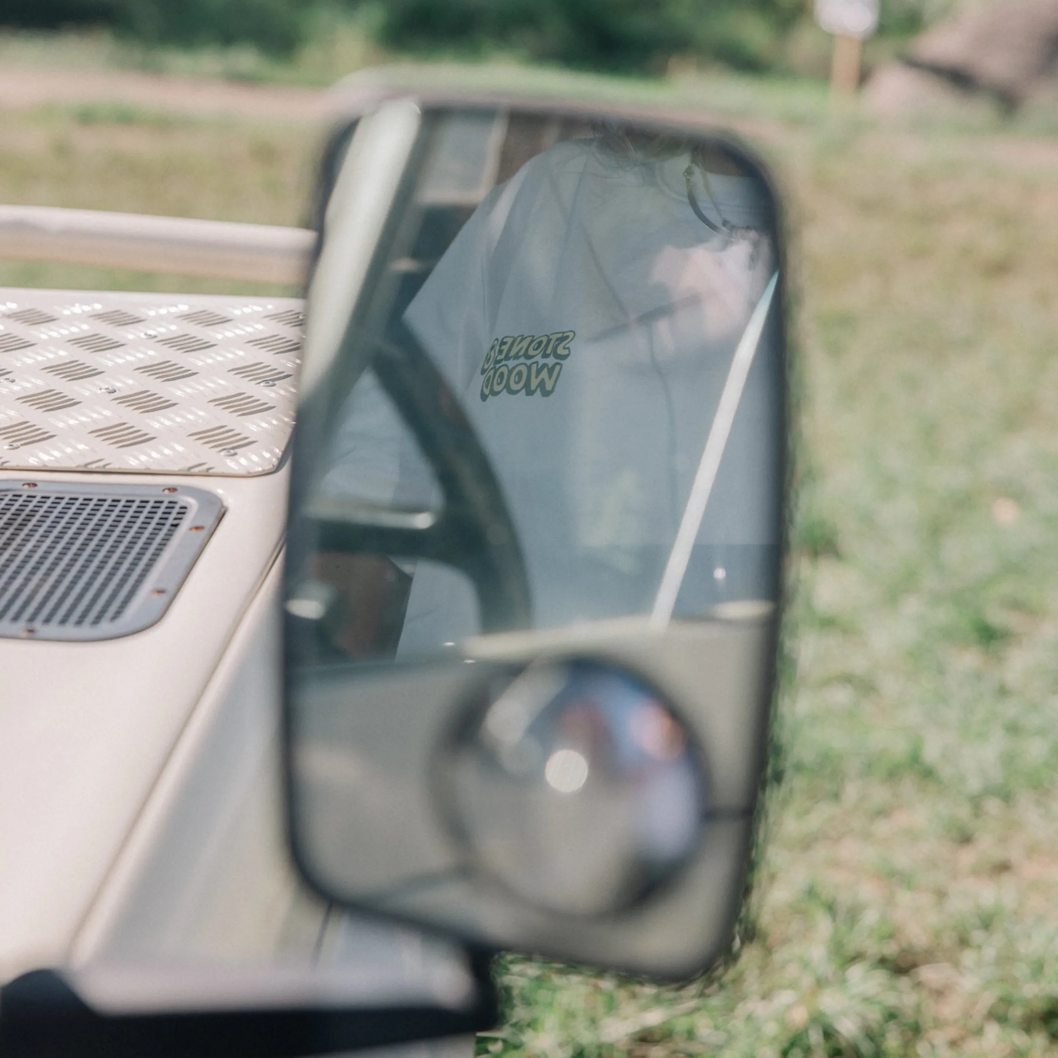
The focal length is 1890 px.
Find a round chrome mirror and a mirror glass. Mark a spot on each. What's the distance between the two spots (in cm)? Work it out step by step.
Round chrome mirror: pixel (578, 789), depth ≈ 39.2 cm
Mirror glass: pixel (534, 517), depth ≈ 43.3 cm
Gap across the image ≈ 5.7 cm
Depth gap = 43.3 - 39.2 = 4.1 cm
Distance = √(gap across the image² + depth gap²) = √(5.7² + 4.1²) = 7.0 cm
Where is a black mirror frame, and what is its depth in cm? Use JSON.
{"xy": [417, 401], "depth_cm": 44.2}
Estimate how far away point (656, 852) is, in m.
0.405
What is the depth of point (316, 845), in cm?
40.8
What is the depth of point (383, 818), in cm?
40.6
